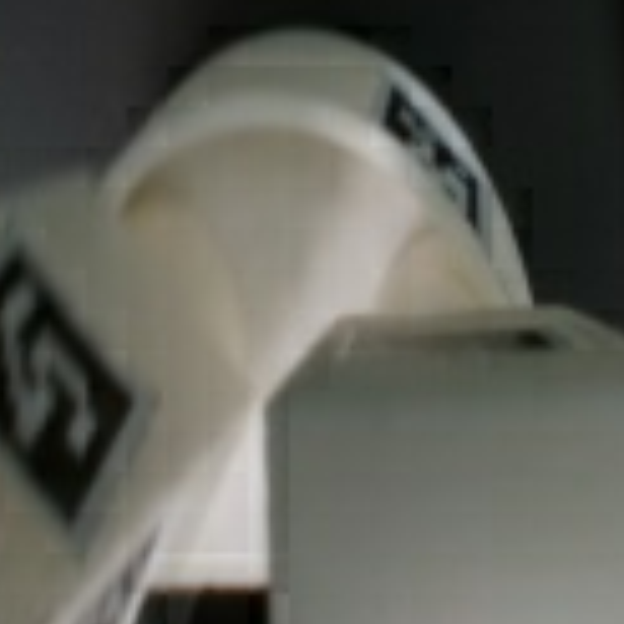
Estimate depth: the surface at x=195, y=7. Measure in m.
0.158
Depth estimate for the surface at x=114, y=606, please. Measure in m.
0.108
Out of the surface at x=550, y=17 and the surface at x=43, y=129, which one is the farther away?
surface at x=43, y=129
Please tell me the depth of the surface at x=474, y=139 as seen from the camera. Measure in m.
0.152
